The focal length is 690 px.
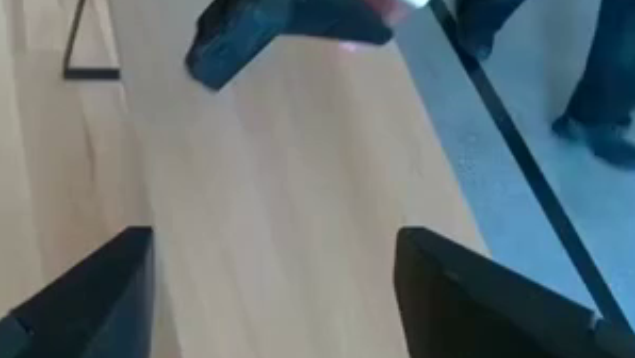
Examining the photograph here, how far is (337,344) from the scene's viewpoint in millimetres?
349

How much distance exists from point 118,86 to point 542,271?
5.023 ft

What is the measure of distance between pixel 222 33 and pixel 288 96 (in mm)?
140

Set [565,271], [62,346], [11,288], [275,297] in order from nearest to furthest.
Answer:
[62,346]
[275,297]
[11,288]
[565,271]

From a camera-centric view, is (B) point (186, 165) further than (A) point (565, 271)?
No

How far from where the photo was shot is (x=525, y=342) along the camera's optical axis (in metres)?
0.07

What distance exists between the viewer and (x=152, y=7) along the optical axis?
413mm

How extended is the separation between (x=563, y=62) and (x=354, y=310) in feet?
7.45

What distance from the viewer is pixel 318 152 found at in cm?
40.9

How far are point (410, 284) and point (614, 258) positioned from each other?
2067 mm

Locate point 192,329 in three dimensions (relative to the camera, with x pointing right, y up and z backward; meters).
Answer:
(-0.059, -0.070, -0.318)

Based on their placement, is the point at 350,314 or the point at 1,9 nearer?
the point at 350,314

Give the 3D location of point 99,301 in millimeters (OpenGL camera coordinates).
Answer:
(-26, -15, -79)

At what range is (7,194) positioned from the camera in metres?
0.46

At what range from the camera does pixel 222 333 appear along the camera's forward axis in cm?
32.4

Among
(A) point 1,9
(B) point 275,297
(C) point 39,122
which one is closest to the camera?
(B) point 275,297

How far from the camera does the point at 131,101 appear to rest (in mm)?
370

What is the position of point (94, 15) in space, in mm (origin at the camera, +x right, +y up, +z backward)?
(-198, 145, -580)

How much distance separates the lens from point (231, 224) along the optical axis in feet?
1.17

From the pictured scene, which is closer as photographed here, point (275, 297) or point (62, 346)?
point (62, 346)

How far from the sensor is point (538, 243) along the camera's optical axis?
1.91 m

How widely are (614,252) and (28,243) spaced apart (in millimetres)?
1862

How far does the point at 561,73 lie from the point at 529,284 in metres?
2.46
